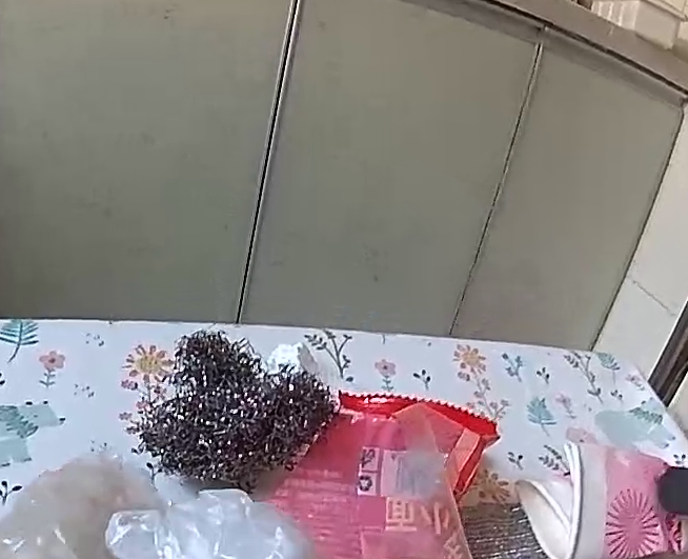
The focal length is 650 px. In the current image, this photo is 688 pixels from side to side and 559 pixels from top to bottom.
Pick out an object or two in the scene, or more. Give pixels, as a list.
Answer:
- red snack wrapper (403, 551)

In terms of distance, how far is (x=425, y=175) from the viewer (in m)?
1.024

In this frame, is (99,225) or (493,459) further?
(99,225)

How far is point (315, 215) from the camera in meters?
0.992

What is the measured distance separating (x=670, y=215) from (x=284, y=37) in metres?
0.799

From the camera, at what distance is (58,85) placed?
774 millimetres

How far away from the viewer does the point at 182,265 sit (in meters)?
0.954

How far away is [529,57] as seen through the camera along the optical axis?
98.5cm

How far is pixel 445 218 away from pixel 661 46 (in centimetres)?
54.3

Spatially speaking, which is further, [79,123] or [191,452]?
[79,123]

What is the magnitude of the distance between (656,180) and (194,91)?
0.884m

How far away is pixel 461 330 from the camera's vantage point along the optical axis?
1197 mm

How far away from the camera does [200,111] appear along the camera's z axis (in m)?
0.862

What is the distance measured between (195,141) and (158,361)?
0.651 m

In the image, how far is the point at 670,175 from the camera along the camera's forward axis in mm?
1173

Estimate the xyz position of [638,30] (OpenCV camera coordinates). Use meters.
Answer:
(0.523, -0.464, 1.007)

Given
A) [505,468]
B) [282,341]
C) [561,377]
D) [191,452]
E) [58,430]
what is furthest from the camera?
[561,377]

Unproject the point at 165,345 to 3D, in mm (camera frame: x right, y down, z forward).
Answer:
(-82, 30, 291)
